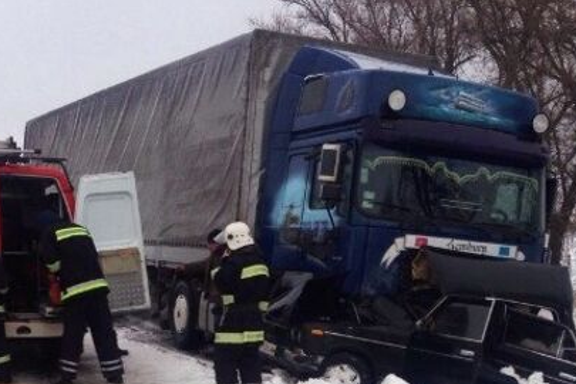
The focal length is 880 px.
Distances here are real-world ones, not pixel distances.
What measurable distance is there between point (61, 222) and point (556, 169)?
12826 mm

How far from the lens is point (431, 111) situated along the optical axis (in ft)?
30.0

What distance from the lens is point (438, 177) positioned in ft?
29.9

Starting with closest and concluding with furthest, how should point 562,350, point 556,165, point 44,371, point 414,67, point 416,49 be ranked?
point 562,350 < point 44,371 < point 414,67 < point 556,165 < point 416,49

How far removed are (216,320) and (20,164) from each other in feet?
9.72

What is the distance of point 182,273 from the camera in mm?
11808

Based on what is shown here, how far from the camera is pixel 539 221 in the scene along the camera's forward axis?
955 cm

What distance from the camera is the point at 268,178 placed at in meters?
10.3

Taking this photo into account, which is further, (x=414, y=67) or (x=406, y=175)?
(x=414, y=67)

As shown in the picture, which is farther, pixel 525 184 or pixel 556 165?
pixel 556 165

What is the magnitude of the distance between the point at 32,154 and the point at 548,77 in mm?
11467

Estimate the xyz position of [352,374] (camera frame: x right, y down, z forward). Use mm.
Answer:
(596, 1704, 8166)

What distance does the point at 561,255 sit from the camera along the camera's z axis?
2021 centimetres

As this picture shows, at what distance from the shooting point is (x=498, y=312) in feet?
26.3

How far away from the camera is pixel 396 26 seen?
26.7m

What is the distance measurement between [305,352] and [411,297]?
119cm

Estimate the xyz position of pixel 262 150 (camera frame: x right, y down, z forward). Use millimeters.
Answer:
(-306, -497, 10432)

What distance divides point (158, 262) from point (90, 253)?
15.0 feet

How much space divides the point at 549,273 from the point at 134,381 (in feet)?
13.7

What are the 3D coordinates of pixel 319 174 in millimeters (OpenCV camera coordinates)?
(312, -177, 8869)

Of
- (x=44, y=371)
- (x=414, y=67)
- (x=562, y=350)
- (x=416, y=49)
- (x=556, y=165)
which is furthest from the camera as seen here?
(x=416, y=49)

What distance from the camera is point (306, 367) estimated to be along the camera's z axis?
8.37 meters

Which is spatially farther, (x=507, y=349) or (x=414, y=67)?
(x=414, y=67)
